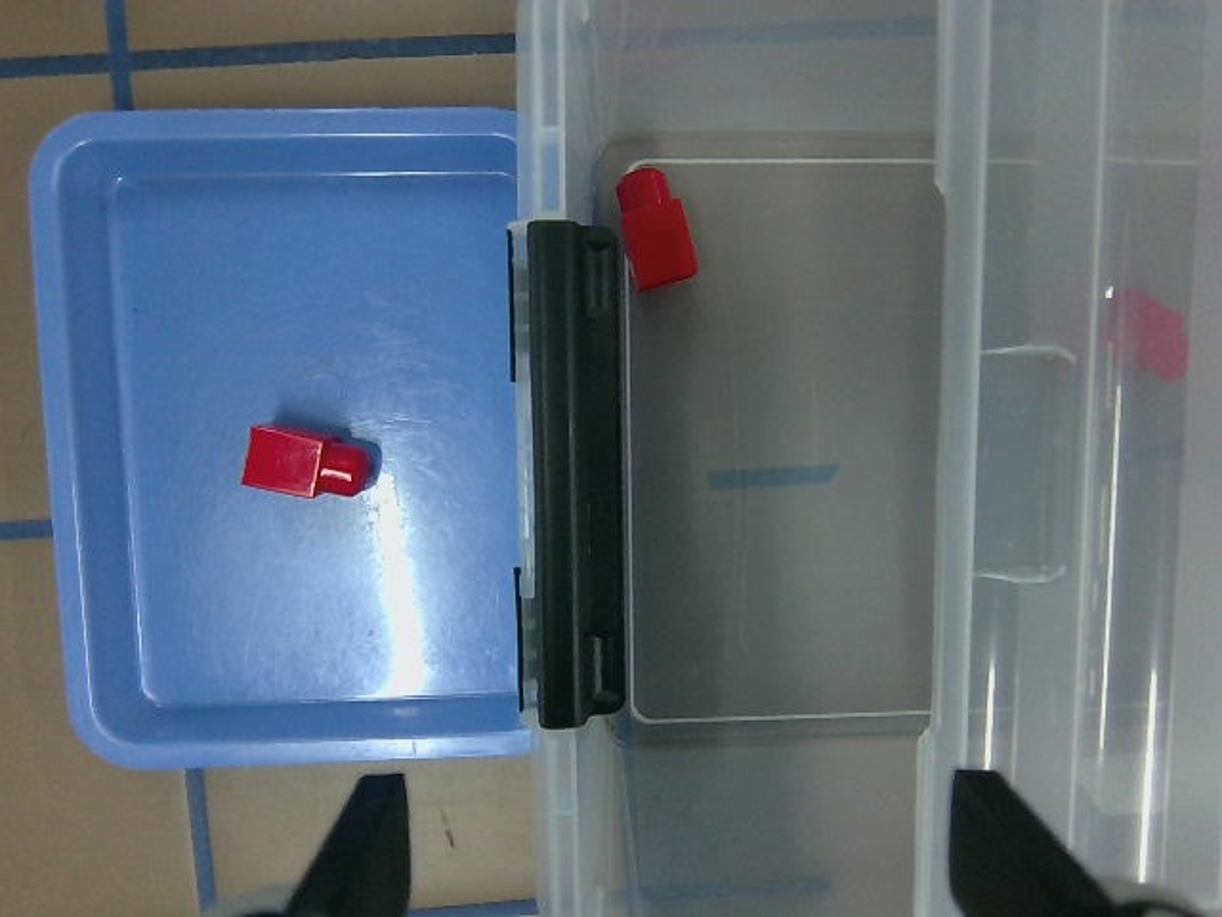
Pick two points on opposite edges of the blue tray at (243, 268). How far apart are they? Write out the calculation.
Physical size ≈ 33.2 cm
Edge pixels: (272, 112), (284, 761)
Size in pixels = sqrt((284 - 272)^2 + (761 - 112)^2) = 649 px
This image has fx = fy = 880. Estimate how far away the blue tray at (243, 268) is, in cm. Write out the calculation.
Distance from the camera = focal length * physical size / size in pixels = 880 * 33.2 / 649 = 45.0 cm
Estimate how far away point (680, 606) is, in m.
0.493
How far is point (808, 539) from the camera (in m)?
0.493
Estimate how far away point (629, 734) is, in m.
0.499
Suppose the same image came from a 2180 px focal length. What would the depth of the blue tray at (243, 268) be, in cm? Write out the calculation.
Distance from the camera = focal length * physical size / size in pixels = 2180 * 33.2 / 649 = 111.5 cm
